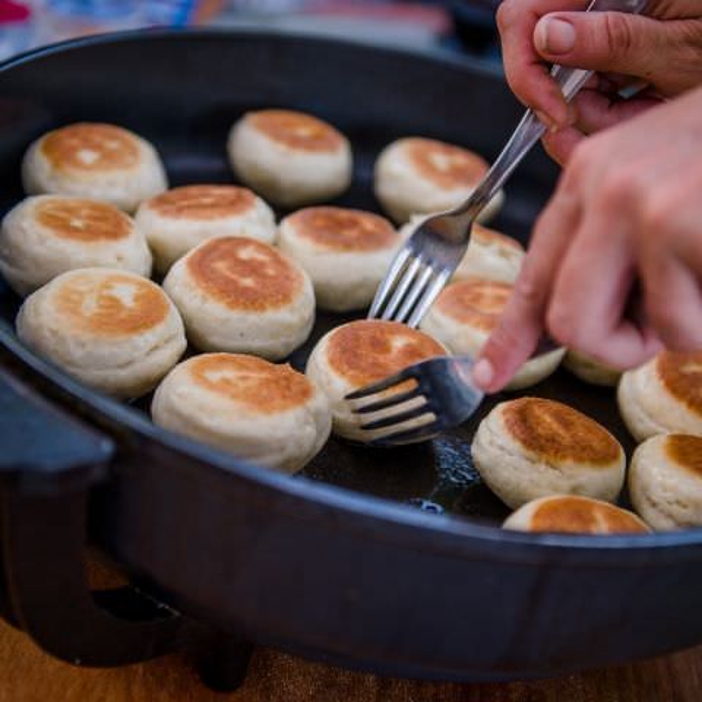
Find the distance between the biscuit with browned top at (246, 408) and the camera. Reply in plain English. The camera is 518 millimetres from the biscuit with browned top at (246, 408).
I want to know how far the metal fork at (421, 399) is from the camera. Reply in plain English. About 561 millimetres.
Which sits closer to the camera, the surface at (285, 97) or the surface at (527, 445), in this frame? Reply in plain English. The surface at (527, 445).
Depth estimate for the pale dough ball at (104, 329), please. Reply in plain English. Around 552 millimetres.
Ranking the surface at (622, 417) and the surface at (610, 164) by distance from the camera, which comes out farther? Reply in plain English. Probably the surface at (622, 417).
